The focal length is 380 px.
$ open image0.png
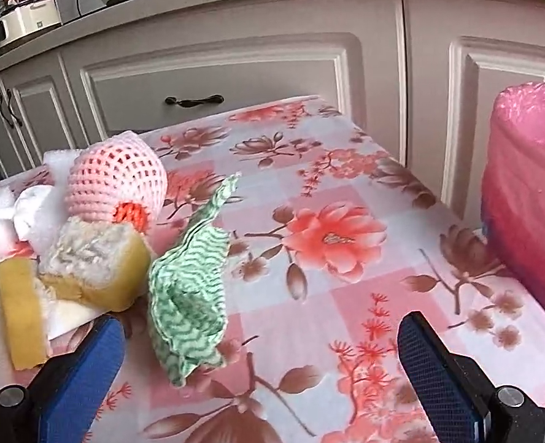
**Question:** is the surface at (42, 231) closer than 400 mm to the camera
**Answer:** yep

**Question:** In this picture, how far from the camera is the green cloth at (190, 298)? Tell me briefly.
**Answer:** Close to 177 mm.

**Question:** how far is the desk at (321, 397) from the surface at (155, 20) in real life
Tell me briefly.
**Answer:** It's about 626 mm.

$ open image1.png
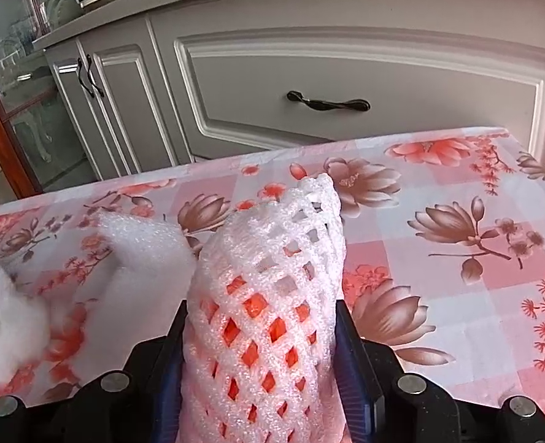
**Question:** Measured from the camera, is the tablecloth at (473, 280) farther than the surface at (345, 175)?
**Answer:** nope

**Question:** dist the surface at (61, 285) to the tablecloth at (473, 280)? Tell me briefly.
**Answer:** About 299 mm, straight-line.

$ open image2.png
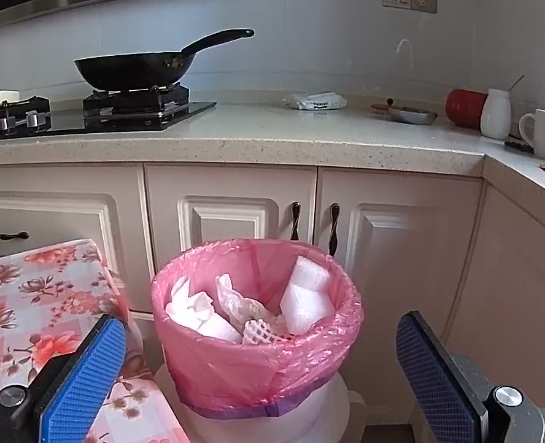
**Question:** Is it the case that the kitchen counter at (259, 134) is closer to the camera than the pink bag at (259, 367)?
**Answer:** nope

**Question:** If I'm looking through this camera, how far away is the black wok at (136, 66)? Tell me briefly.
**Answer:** The camera is 737 mm from the black wok at (136, 66).

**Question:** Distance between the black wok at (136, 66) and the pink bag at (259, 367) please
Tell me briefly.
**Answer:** Roughly 683 mm.

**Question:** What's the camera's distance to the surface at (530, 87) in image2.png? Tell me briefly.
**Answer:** 698 mm from the camera.

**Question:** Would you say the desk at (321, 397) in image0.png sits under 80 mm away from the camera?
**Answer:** nope

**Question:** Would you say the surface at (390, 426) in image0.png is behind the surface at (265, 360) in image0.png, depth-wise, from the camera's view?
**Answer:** nope

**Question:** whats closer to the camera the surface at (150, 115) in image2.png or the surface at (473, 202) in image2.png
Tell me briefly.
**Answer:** The surface at (473, 202) in image2.png is in front.

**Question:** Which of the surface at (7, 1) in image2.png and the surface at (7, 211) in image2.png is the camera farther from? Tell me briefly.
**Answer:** The surface at (7, 1) in image2.png, it's more distant.

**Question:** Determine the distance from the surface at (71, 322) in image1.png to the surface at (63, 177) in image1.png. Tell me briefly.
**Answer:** Best guess: 1519 mm.

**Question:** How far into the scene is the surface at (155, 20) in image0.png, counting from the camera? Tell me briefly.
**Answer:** Depth: 565 mm.

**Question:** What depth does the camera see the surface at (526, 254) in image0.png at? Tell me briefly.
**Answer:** About 224 mm from the camera.

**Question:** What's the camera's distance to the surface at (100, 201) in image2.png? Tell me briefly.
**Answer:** 652 mm or so.

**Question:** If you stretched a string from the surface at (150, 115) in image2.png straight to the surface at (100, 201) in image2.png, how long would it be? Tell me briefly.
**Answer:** Looks like 230 mm.

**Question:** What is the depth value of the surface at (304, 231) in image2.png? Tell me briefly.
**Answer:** Around 642 mm.

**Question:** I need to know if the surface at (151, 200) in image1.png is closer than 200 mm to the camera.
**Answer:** nope

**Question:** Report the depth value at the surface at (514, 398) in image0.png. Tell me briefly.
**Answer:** 66 mm, roughly.

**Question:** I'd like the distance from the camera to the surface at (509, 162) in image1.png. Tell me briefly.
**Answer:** The depth is 288 mm.

